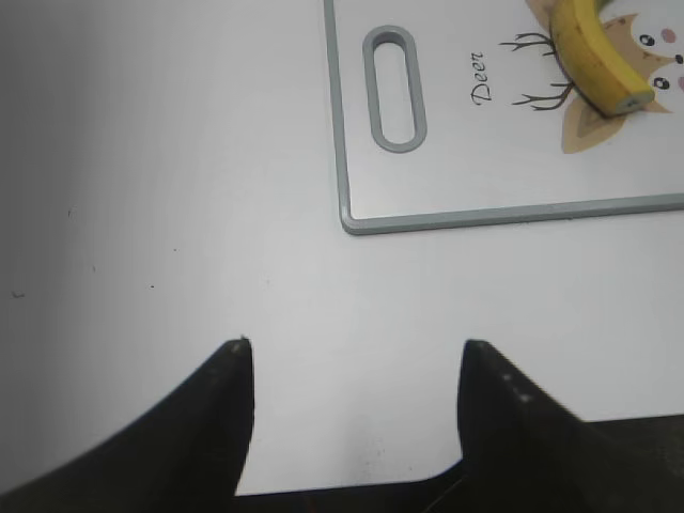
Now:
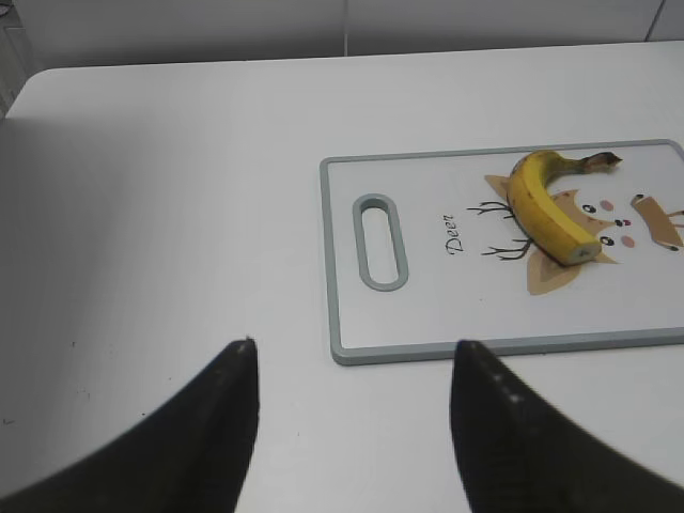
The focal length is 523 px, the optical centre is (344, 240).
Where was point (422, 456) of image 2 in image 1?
[433, 329]
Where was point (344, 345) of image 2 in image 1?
[353, 216]
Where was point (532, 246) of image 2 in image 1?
[573, 92]
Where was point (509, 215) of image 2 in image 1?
[549, 51]
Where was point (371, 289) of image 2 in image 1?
[383, 150]
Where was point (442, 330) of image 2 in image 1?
[463, 196]
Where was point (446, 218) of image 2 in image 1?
[474, 57]
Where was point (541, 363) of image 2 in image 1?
[566, 231]
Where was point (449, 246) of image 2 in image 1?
[475, 94]
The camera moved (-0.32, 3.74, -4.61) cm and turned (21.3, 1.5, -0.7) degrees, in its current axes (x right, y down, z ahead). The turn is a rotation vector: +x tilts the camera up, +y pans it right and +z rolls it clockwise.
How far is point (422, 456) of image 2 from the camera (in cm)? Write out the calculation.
Same point in image 1: (433, 329)
Lens distortion: small
With the camera's turn undone = (433, 329) rotated by (-21.3, -1.5, 0.7) degrees = (428, 554)
Shift in y = 554 - 456 = 98 px
Pixels from centre = 554 - 240 = 314 px
Depth = (focal length * move down - pixels from centre * move ahead) / shift = (523 * 3.74 - 314 * (-4.61)) / 98 = (1956.02 - (-1447.54)) / 98 = 3403.56 / 98 = 34.7 cm
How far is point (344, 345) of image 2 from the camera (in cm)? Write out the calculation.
Same point in image 1: (353, 216)
Lens distortion: small
With the camera's turn undone = (353, 216) rotated by (-21.3, -1.5, 0.7) degrees = (338, 417)
Shift in y = 417 - 345 = 72 px
Pixels from centre = 417 - 240 = 177 px
Depth = (focal length * move down - pixels from centre * move ahead) / shift = (523 * 3.74 - 177 * (-4.61)) / 72 = (1956.02 - (-815.97)) / 72 = 2771.99 / 72 = 38.5 cm
